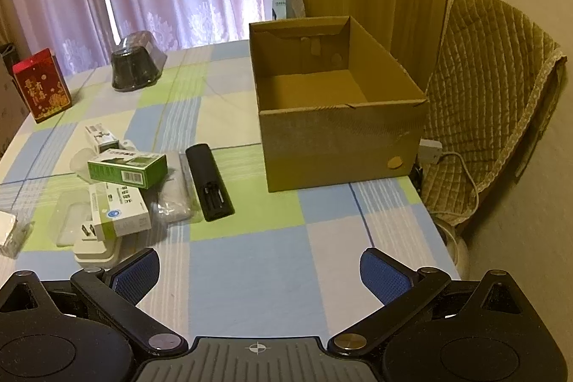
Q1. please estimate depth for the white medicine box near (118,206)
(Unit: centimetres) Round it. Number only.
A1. 37

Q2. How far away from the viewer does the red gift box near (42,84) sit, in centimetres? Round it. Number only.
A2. 60

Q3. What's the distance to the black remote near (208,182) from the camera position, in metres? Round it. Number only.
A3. 0.44

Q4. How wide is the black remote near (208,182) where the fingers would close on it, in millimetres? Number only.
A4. 40

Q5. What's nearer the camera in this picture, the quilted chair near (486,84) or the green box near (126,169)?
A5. green box

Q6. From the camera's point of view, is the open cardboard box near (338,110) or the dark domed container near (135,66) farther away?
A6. dark domed container

